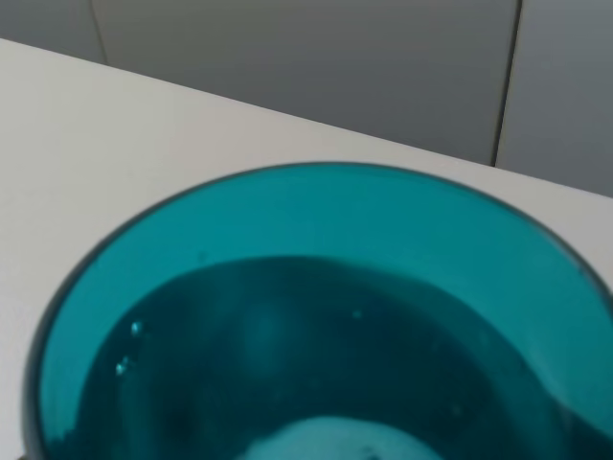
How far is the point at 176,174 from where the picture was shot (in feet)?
0.946

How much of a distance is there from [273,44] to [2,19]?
30.6 cm

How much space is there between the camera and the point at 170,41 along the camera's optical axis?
1.662 ft

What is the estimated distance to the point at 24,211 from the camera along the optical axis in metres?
0.271

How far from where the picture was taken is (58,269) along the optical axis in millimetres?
239

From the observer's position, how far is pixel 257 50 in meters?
0.474

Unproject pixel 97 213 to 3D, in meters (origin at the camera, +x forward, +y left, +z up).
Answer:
(0.268, 0.096, 0.008)

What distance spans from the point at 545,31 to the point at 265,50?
21.1cm

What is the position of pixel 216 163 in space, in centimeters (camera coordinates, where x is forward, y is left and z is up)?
(29.5, 4.6, 3.4)

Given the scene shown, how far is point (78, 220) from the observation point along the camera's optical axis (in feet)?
0.865

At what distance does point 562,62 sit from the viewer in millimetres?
372

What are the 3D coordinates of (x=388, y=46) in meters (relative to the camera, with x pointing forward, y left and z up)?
(0.423, -0.057, 0.133)

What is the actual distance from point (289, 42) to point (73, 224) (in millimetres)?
258

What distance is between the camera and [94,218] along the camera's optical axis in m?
0.265

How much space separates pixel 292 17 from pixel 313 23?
0.017 m

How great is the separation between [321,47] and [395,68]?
0.060m

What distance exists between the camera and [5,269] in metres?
0.239

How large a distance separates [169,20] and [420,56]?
0.217 meters
